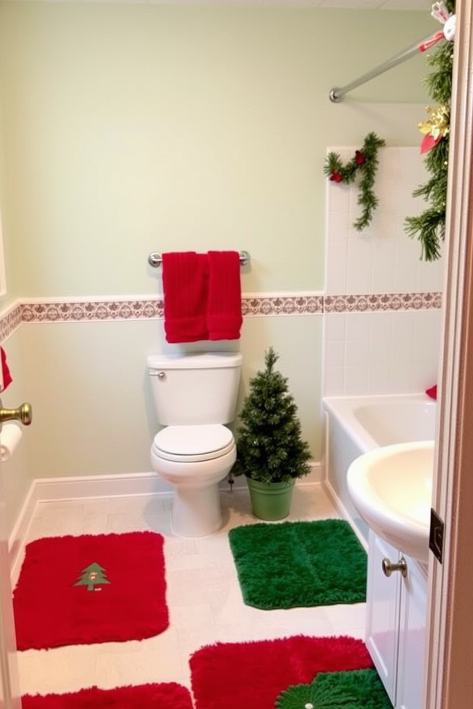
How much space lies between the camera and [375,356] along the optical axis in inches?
135

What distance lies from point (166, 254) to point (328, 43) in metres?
1.20

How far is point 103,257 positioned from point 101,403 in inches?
27.6

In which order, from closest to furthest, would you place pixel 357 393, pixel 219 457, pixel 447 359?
pixel 447 359 → pixel 219 457 → pixel 357 393

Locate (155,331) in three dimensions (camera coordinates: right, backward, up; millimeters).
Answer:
(-390, -3292, 112)

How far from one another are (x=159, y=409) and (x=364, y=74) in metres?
1.77

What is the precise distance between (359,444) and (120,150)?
1679mm

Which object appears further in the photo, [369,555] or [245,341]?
[245,341]

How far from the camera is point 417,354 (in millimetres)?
3462

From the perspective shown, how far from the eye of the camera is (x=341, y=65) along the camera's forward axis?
10.3ft

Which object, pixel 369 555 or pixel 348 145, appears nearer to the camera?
pixel 369 555

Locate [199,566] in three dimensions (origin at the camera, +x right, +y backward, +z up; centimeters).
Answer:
(-15, -279, -86)

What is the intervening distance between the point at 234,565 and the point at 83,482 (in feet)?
3.23

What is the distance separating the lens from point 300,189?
10.6 ft

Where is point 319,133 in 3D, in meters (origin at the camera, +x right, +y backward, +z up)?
(0.38, -3.20, 1.03)

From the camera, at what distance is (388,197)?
3.29m

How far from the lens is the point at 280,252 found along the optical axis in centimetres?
329

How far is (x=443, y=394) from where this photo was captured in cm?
97

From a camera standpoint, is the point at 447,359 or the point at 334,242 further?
the point at 334,242

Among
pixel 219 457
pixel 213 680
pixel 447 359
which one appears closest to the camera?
pixel 447 359

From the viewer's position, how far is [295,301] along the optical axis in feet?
11.0

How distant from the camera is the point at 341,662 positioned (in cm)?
218

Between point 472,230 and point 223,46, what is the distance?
8.29 feet
